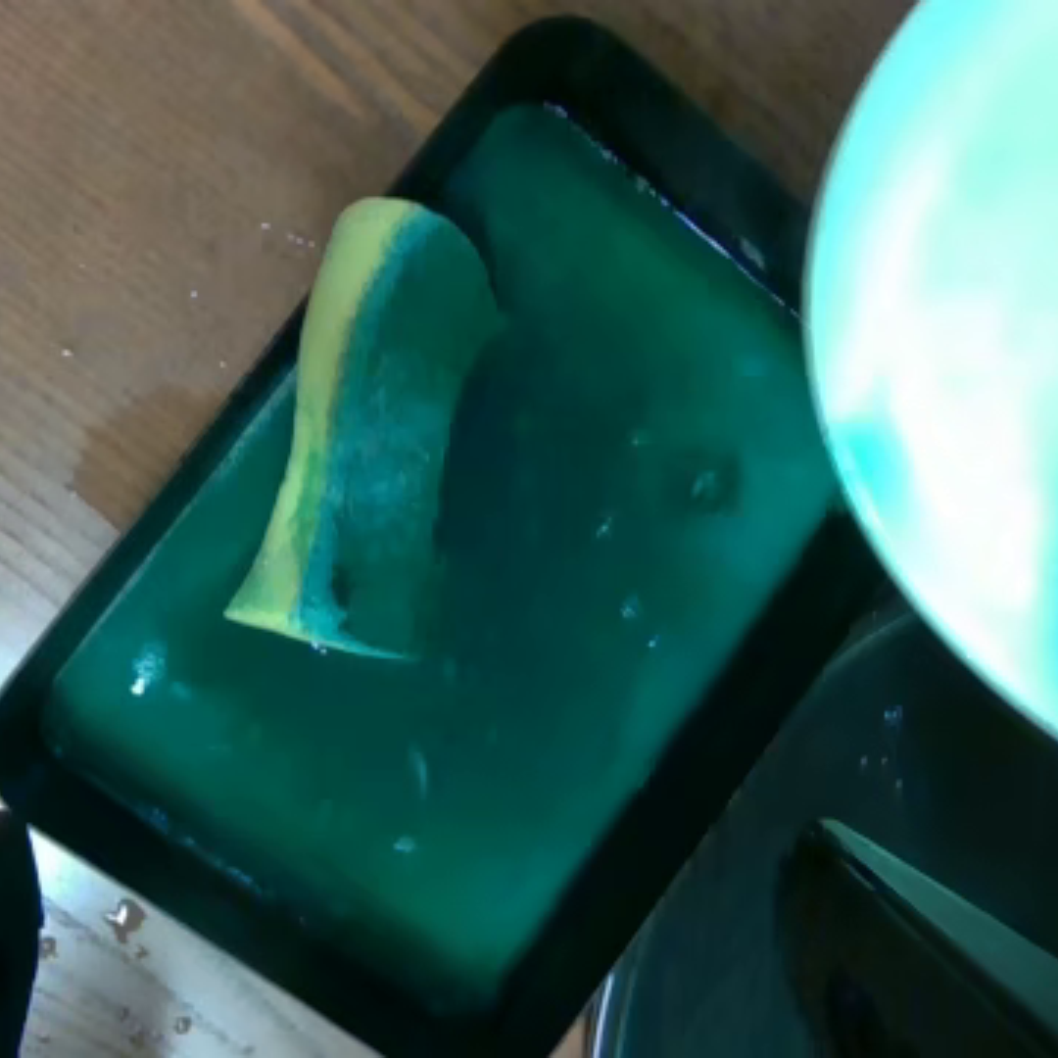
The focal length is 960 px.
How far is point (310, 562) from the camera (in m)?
0.241
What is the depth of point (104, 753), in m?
0.291
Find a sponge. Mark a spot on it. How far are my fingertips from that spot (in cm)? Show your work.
Where the fingertips would meet: pixel (399, 869), depth: about 9.5 cm
Sponge: pixel (398, 318), depth: about 24.2 cm
Forward = object depth - fingertip depth = 24.2 - 9.5 = 14.7 cm
Right of the fingertips: about -0.2 cm
Down from the fingertips: about -8.8 cm
Straight-line distance = sqrt(forward^2 + right^2 + down^2) = sqrt(14.7^2 + (-0.2)^2 + (-8.8)^2) = 17.1 cm
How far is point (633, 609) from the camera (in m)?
0.316
